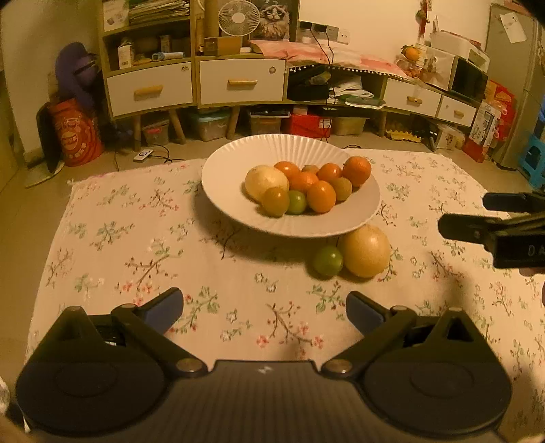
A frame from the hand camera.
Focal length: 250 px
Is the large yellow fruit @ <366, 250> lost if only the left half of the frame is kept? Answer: yes
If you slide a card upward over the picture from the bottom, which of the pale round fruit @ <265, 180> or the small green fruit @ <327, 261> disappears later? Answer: the pale round fruit
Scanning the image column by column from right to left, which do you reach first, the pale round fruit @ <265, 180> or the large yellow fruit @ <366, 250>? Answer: the large yellow fruit
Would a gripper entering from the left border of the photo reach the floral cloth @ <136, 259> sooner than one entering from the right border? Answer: yes
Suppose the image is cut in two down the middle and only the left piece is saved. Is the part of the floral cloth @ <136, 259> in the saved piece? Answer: yes
